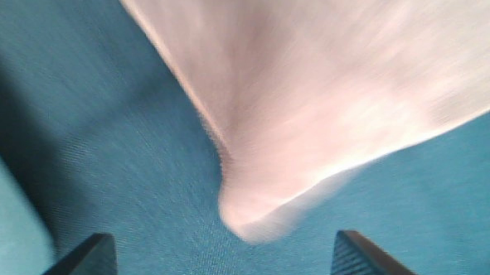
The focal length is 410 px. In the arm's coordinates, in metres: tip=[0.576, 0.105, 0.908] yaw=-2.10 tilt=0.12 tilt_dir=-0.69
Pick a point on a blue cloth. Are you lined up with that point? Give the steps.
Blue cloth: at (72, 95)
Where the gripper would land: (214, 138)
Error right in the image ~ -0.098 m
Error up in the image ~ 0.027 m
Image right, in the arm's axes = (cos(yaw), sin(yaw)) = (cos(-2.10), sin(-2.10)) = (-0.505, -0.863)
Image up, in the arm's axes = (-sin(yaw), cos(yaw)) = (0.863, -0.505)
Move = error right * image right + error up * image up = -0.098 * (-0.505, -0.863) + 0.027 * (0.863, -0.505) = (0.073, 0.071) m
Target = tip + move = (0.576, 0.105) + (0.073, 0.071) = (0.649, 0.176) m
Length of the move = sqrt(0.073**2 + 0.071**2) = 0.102 m
Lined up (within 0.02 m)? 0.102 >= 0.02, so no
